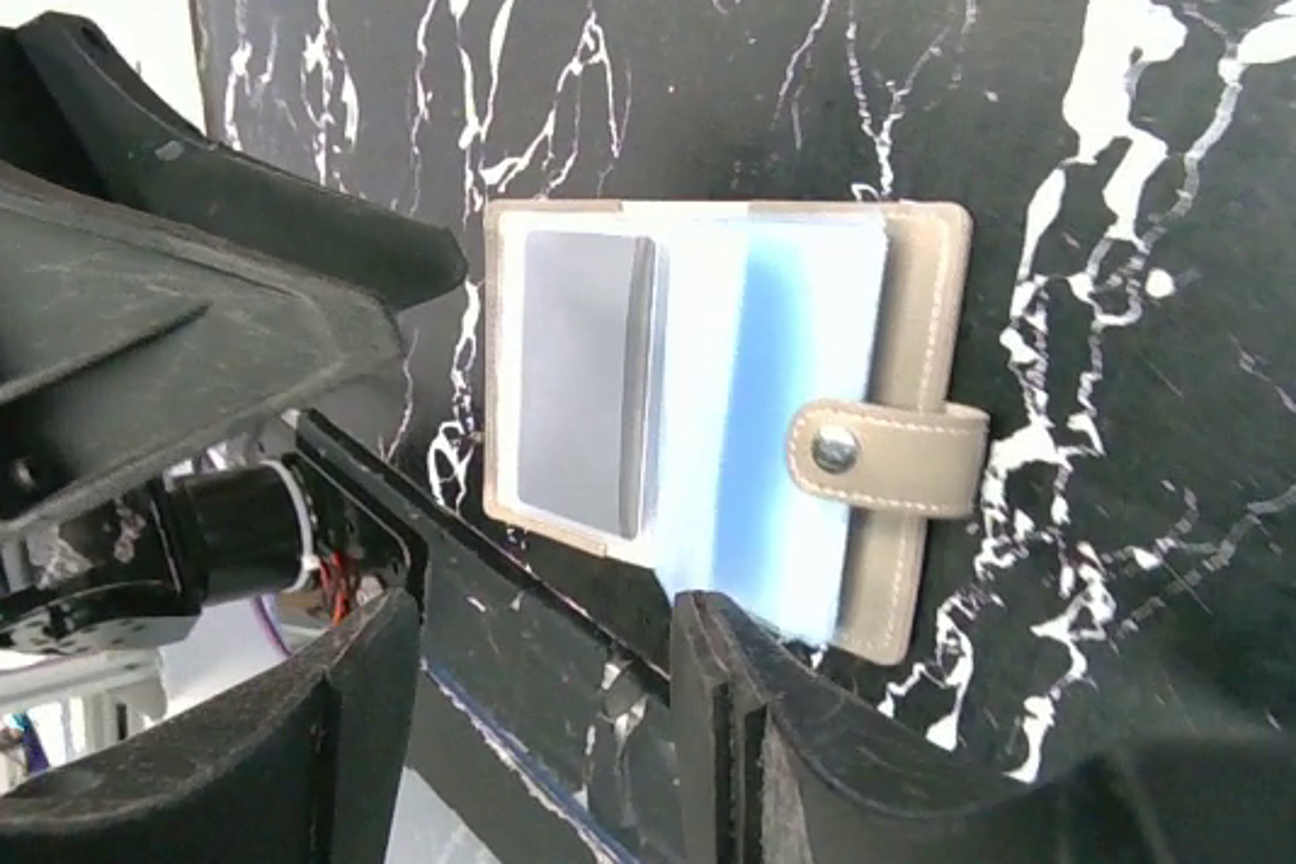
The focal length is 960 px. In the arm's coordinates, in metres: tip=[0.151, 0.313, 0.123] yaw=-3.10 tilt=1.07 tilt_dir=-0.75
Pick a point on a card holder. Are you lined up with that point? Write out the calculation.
Card holder: pixel (896, 455)
Going straight down, the gripper lands at: (903, 520)
Gap right in the picture ≈ 0.009 m
Gap up in the picture ≈ 0.018 m
Picture right, in the arm's axes = (cos(yaw), sin(yaw)) = (cos(-3.10), sin(-3.10)) = (-0.999, -0.042)
Picture up, in the arm's axes = (-sin(yaw), cos(yaw)) = (0.042, -0.999)
Move = gap right * picture right + gap up * picture up = 0.009 * (-0.999, -0.042) + 0.018 * (0.042, -0.999) = (-0.008, -0.018) m
New position = tip + move = (0.151, 0.313) + (-0.008, -0.018) = (0.143, 0.295) m
Distance to move = sqrt((-0.008)^2 + (-0.018)^2) = 0.01970 m
Lined up (within 0.02 m)? 0.01970 < 0.02, so yes
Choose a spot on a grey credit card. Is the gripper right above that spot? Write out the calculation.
Grey credit card: pixel (588, 285)
Going straight down, the gripper lands at: (903, 520)
Gap right in the picture ≈ -0.096 m
Gap up in the picture ≈ 0.052 m
Picture right, in the arm's axes = (cos(yaw), sin(yaw)) = (cos(-3.10), sin(-3.10)) = (-0.999, -0.042)
Picture up, in the arm's axes = (-sin(yaw), cos(yaw)) = (0.042, -0.999)
Move = gap right * picture right + gap up * picture up = -0.096 * (-0.999, -0.042) + 0.052 * (0.042, -0.999) = (0.098, -0.048) m
New position = tip + move = (0.151, 0.313) + (0.098, -0.048) = (0.249, 0.265) m
Distance to move = sqrt(0.098^2 + (-0.048)^2) = 0.109 m
Lined up (within 0.02 m)? 0.109 >= 0.02, so no
